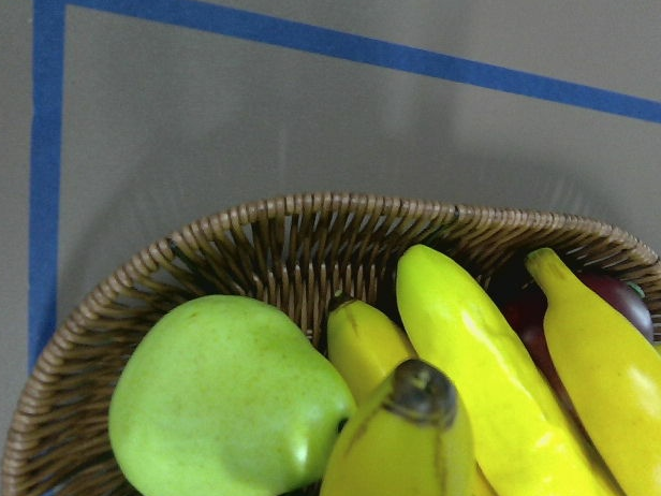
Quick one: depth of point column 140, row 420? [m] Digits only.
0.154
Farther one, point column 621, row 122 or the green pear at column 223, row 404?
point column 621, row 122
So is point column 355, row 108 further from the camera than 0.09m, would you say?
yes
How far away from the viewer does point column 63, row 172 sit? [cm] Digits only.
18.6
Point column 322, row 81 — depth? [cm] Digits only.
20.3
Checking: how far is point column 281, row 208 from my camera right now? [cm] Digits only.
16.8
